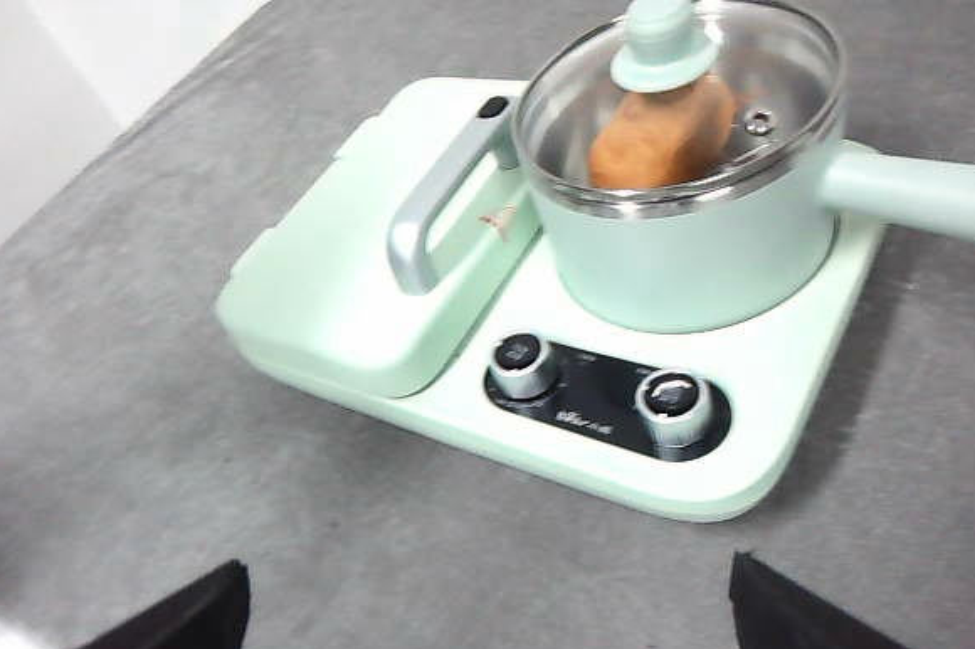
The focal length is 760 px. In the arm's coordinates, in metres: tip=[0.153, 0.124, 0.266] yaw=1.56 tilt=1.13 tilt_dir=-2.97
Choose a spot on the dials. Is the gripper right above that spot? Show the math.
Dials: at (521, 362)
Where the gripper would land: below the picture
Offset right in the picture ~ -0.043 m
Offset up in the picture ~ 0.218 m
Picture right, in the arm's axes = (cos(yaw), sin(yaw)) = (cos(1.56), sin(1.56)) = (0.011, 1.000)
Picture up, in the arm's axes = (-sin(yaw), cos(yaw)) = (-1.000, 0.011)
Move = offset right * picture right + offset up * picture up = -0.043 * (0.011, 1.000) + 0.218 * (-1.000, 0.011) = (-0.218, -0.041) m
New position = tip + move = (0.153, 0.124) + (-0.218, -0.041) = (-0.065, 0.083) m
Length of the move = sqrt((-0.218)**2 + (-0.041)**2) = 0.222 m
Lined up (within 0.02 m)? 0.222 >= 0.02, so no
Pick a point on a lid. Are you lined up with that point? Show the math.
Lid: at (686, 101)
Where the gripper would land: below the picture
Offset right in the picture ~ 0.065 m
Offset up in the picture ~ 0.291 m
Picture right, in the arm's axes = (cos(yaw), sin(yaw)) = (cos(1.56), sin(1.56)) = (0.011, 1.000)
Picture up, in the arm's axes = (-sin(yaw), cos(yaw)) = (-1.000, 0.011)
Move = offset right * picture right + offset up * picture up = 0.065 * (0.011, 1.000) + 0.291 * (-1.000, 0.011) = (-0.290, 0.068) m
New position = tip + move = (0.153, 0.124) + (-0.290, 0.068) = (-0.137, 0.192) m
Length of the move = sqrt((-0.290)**2 + 0.068**2) = 0.298 m
Lined up (within 0.02 m)? 0.298 >= 0.02, so no
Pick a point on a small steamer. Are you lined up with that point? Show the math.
Small steamer: at (679, 253)
Where the gripper would land: below the picture
Offset right in the picture ~ 0.046 m
Offset up in the picture ~ 0.227 m
Picture right, in the arm's axes = (cos(yaw), sin(yaw)) = (cos(1.56), sin(1.56)) = (0.011, 1.000)
Picture up, in the arm's axes = (-sin(yaw), cos(yaw)) = (-1.000, 0.011)
Move = offset right * picture right + offset up * picture up = 0.046 * (0.011, 1.000) + 0.227 * (-1.000, 0.011) = (-0.226, 0.048) m
New position = tip + move = (0.153, 0.124) + (-0.226, 0.048) = (-0.073, 0.172) m
Length of the move = sqrt((-0.226)**2 + 0.048**2) = 0.231 m
Lined up (within 0.02 m)? 0.231 >= 0.02, so no
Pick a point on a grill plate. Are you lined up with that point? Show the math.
Grill plate: at (333, 293)
Where the gripper would land: below the picture
Offset right in the picture ~ -0.151 m
Offset up in the picture ~ 0.289 m
Picture right, in the arm's axes = (cos(yaw), sin(yaw)) = (cos(1.56), sin(1.56)) = (0.011, 1.000)
Picture up, in the arm's axes = (-sin(yaw), cos(yaw)) = (-1.000, 0.011)
Move = offset right * picture right + offset up * picture up = -0.151 * (0.011, 1.000) + 0.289 * (-1.000, 0.011) = (-0.291, -0.148) m
New position = tip + move = (0.153, 0.124) + (-0.291, -0.148) = (-0.138, -0.024) m
Length of the move = sqrt((-0.291)**2 + (-0.148)**2) = 0.326 m
Lined up (within 0.02 m)? 0.326 >= 0.02, so no
